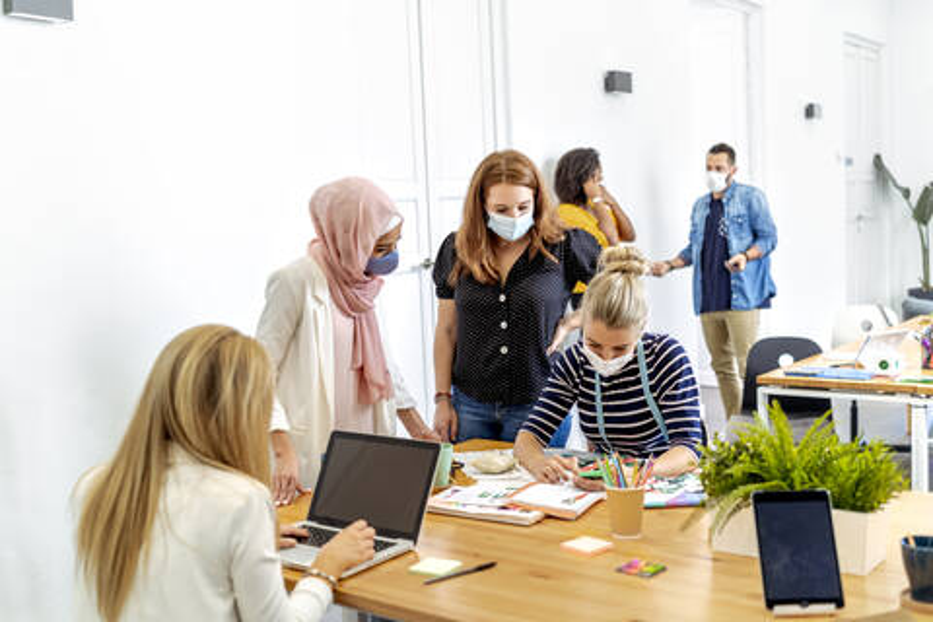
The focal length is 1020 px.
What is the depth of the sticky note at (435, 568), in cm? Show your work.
Edge pixels: (408, 570), (462, 564)
Actual span ≈ 10.1 cm
Span in pixels = √((462 − 408)² + (570 − 564)²) = 54 px
Depth = focal length × actual span / span in pixels = 1020 × 10.1 / 54 = 190.8 cm
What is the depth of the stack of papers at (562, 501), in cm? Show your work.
Edge pixels: (509, 501), (604, 495)
Actual span ≈ 21.2 cm
Span in pixels = √((604 − 509)² + (501 − 495)²) = 95 px
Depth = focal length × actual span / span in pixels = 1020 × 21.2 / 95 = 227.6 cm
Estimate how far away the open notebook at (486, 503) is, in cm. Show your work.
Edge pixels: (428, 500), (544, 516)
Actual span ≈ 26.3 cm
Span in pixels = √((544 − 428)² + (516 − 500)²) = 117 px
Depth = focal length × actual span / span in pixels = 1020 × 26.3 / 117 = 229.3 cm
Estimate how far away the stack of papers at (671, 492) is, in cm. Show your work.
Edge pixels: (644, 499), (703, 487)
Actual span ≈ 13.5 cm
Span in pixels = √((703 − 644)² + (499 − 487)²) = 60 px
Depth = focal length × actual span / span in pixels = 1020 × 13.5 / 60 = 229.5 cm
